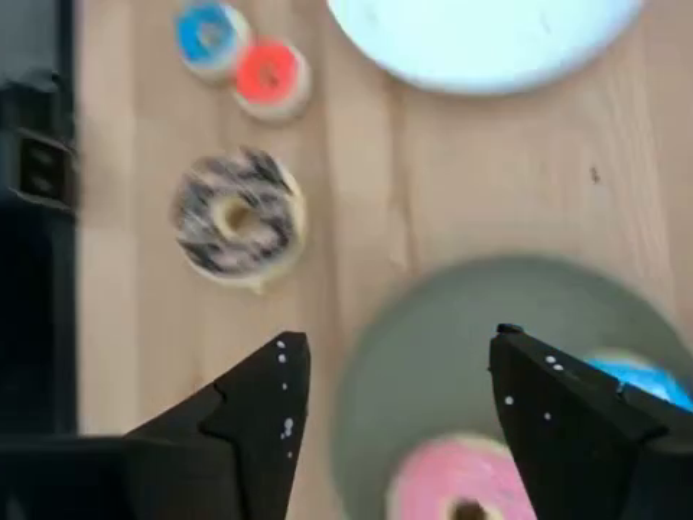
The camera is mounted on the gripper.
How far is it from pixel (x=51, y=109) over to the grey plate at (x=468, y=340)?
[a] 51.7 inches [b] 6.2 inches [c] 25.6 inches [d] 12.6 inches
d
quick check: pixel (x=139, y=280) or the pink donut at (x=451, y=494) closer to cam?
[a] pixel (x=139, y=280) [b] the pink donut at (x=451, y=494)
b
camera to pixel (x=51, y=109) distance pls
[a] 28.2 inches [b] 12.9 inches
b
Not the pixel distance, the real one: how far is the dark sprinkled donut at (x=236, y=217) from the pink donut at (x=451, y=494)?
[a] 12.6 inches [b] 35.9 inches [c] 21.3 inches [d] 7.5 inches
d
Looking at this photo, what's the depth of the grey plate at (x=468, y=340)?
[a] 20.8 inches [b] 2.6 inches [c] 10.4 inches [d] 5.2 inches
c
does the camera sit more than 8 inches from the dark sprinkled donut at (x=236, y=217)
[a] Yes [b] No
a
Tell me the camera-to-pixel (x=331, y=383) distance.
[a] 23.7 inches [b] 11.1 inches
b
